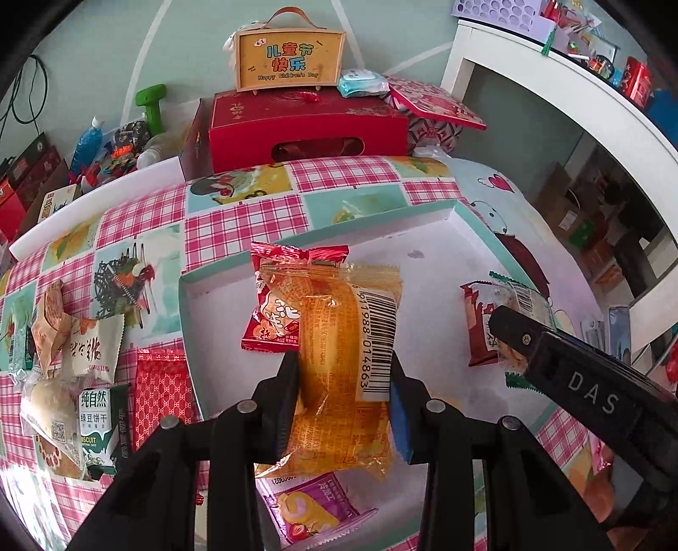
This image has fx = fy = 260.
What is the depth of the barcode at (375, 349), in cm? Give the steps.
Physical size ≈ 4.4 cm
Opposite edges: (374, 289), (377, 401)
Size in the image = √((377 − 374)² + (401 − 289)²) = 112 px
Distance = focal length × physical size / size in the image = 260 × 4.4 / 112 = 10.2 cm
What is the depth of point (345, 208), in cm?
25.9
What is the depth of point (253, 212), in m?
0.241
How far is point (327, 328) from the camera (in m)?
0.094
